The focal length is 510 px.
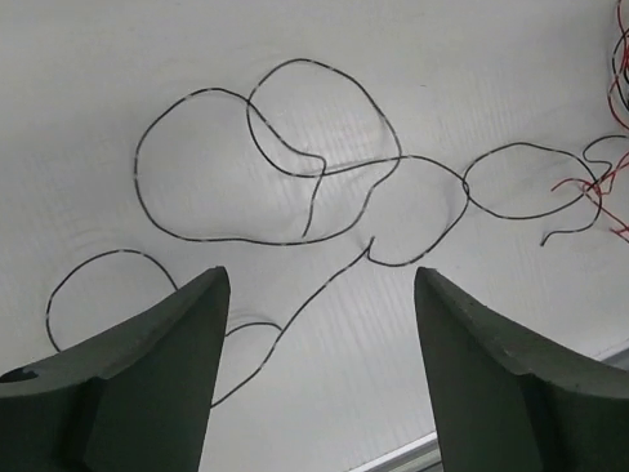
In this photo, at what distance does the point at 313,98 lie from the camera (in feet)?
0.99

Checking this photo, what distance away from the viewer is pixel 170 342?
0.09 m

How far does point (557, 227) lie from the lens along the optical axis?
0.34 meters

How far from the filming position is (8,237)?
0.908ft

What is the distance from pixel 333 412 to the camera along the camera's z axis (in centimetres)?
32.9

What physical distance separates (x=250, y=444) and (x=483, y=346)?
0.887 feet

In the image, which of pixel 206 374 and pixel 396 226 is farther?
pixel 396 226

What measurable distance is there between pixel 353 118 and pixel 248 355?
161 mm

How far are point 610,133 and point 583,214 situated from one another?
5.8 cm

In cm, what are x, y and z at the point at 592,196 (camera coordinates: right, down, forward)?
(19.0, -2.7, 34.2)

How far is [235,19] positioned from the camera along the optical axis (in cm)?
28.8

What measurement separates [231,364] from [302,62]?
189 millimetres

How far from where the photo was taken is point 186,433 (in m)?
0.10

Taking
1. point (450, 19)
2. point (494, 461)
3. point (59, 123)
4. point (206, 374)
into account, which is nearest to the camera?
point (494, 461)

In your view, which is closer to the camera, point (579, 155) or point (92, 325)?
point (92, 325)

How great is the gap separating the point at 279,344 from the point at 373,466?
0.11 meters

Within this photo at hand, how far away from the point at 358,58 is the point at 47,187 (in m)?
0.20

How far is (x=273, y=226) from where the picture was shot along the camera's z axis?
1.004ft

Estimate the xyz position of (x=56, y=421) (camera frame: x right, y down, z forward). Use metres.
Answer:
(-0.029, 0.021, 0.056)

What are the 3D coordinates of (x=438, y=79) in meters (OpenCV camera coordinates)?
(0.077, -0.099, 0.315)

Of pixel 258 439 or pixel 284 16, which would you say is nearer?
pixel 284 16

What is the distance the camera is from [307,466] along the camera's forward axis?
1.086 ft

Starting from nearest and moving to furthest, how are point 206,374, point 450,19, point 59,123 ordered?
point 206,374 → point 59,123 → point 450,19
